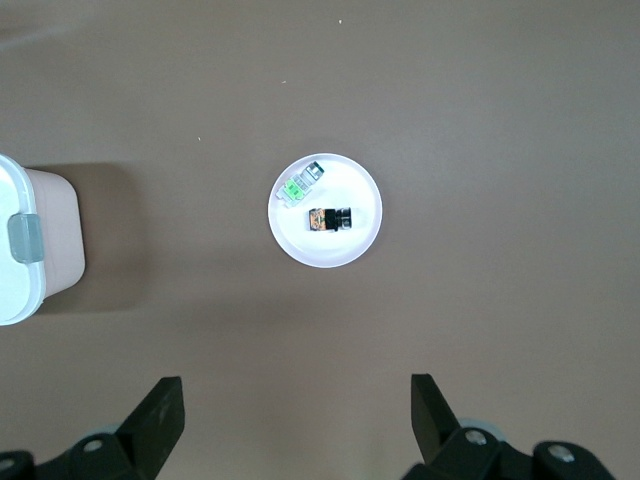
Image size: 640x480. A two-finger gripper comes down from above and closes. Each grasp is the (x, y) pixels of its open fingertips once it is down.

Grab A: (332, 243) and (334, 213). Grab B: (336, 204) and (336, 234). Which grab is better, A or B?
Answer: B

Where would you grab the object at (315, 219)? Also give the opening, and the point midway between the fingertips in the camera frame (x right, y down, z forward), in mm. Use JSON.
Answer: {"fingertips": [[331, 203], [331, 235]], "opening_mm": 53, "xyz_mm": [15, -37, 638]}

